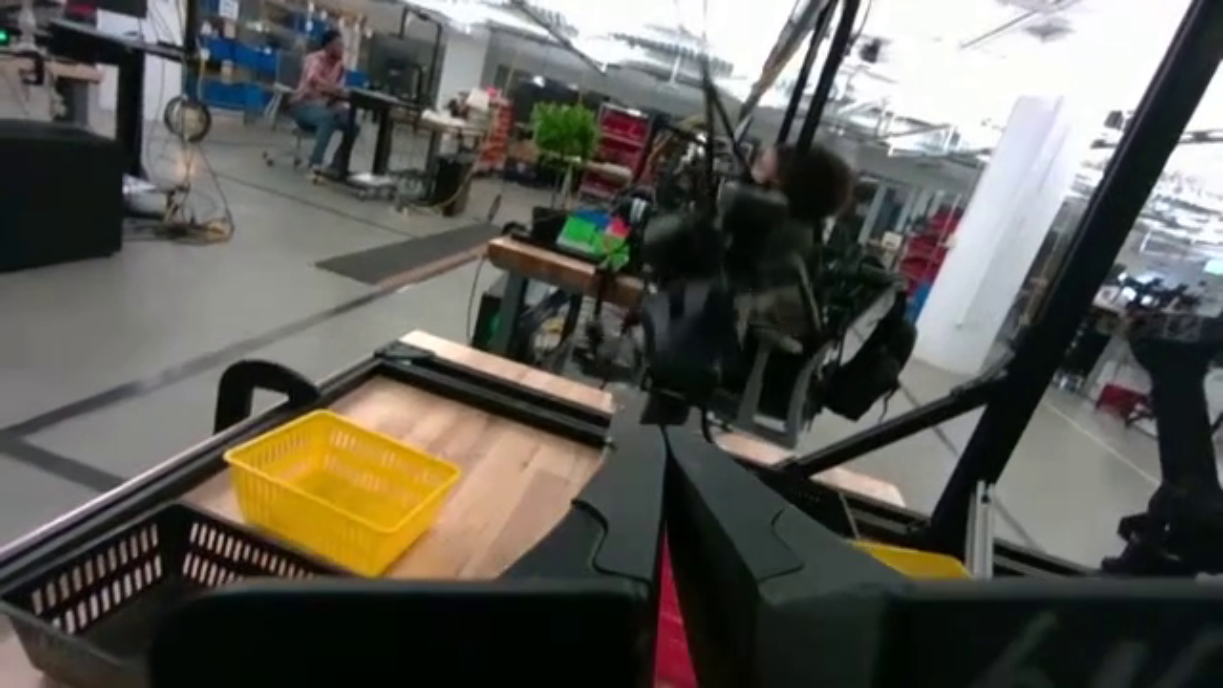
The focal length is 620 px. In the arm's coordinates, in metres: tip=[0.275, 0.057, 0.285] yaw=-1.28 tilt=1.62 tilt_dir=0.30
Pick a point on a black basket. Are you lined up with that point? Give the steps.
Black basket: at (86, 608)
Where the gripper would land if it went straight down: below the image
Gap right in the image: about -0.258 m
Gap up in the image: about 0.200 m
Image right, in the arm's axes = (cos(yaw), sin(yaw)) = (cos(-1.28), sin(-1.28)) = (0.287, -0.958)
Image up, in the arm's axes = (-sin(yaw), cos(yaw)) = (0.958, 0.287)
Move = gap right * image right + gap up * image up = -0.258 * (0.287, -0.958) + 0.200 * (0.958, 0.287) = (0.118, 0.305) m
New position = tip + move = (0.275, 0.057) + (0.118, 0.305) = (0.393, 0.362) m
Distance to move = sqrt(0.118^2 + 0.305^2) = 0.327 m
Lined up (within 0.02 m)? 0.327 >= 0.02, so no
